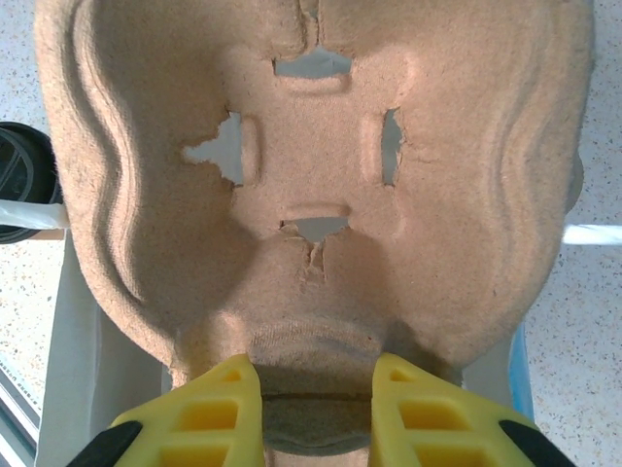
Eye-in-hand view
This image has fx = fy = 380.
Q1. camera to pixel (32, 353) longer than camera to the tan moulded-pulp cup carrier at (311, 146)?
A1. yes

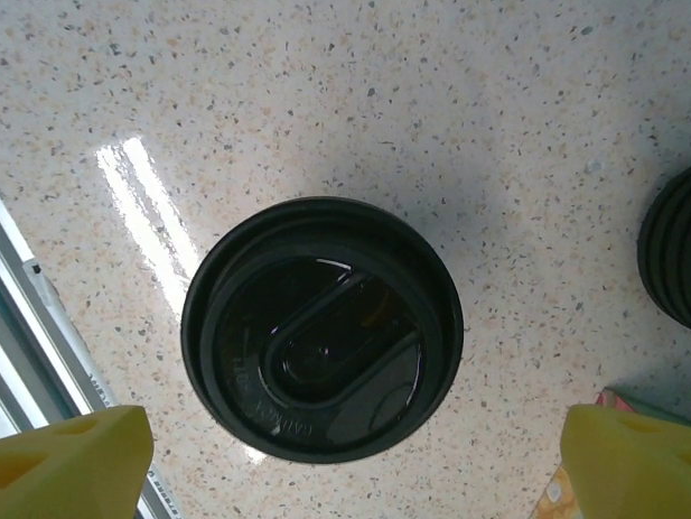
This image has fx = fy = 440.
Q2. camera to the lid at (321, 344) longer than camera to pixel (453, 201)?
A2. no

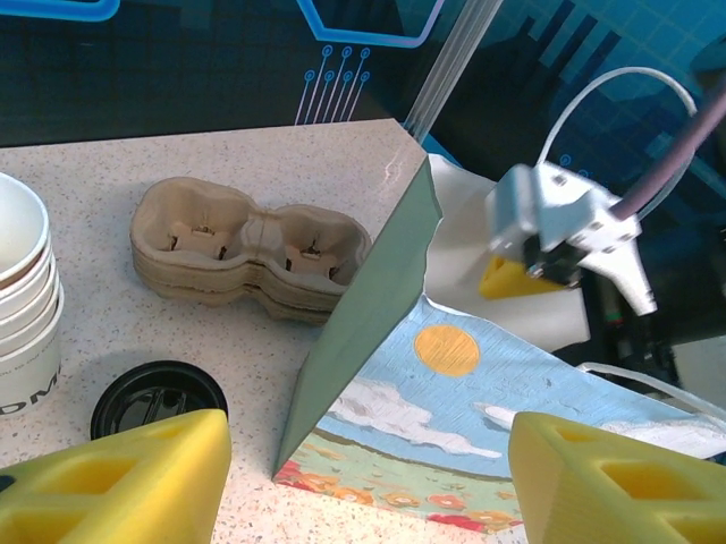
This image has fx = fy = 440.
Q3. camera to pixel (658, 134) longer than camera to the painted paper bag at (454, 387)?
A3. yes

